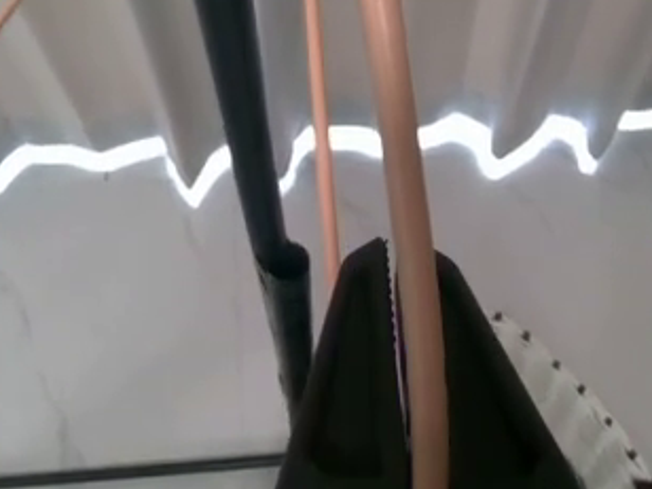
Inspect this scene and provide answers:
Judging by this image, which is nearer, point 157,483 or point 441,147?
point 157,483

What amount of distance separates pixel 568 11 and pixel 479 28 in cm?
14.0

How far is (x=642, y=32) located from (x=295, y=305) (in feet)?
3.120

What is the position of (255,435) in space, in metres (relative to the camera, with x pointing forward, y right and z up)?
(1.081, -0.113, -0.306)

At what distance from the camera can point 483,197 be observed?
1294 millimetres

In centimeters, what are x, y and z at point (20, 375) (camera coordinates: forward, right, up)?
(113.4, -51.1, -22.0)

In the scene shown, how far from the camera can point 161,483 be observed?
1.044 metres

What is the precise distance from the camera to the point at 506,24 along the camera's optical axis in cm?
111.6

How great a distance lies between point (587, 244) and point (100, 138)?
0.925 metres

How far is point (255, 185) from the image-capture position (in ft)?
1.108

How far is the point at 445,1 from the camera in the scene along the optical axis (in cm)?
107.9

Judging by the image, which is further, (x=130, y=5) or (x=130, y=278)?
(x=130, y=278)

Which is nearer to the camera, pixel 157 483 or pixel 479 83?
pixel 157 483

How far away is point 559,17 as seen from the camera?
1.083m

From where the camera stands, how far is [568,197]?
1.293 meters

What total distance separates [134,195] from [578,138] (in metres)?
0.857

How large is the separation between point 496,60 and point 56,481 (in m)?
0.997

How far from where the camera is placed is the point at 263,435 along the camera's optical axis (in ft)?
3.547

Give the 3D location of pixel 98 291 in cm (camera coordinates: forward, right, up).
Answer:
(121.0, -40.2, -8.3)

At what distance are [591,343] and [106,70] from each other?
0.944 metres

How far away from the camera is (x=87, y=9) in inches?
41.98
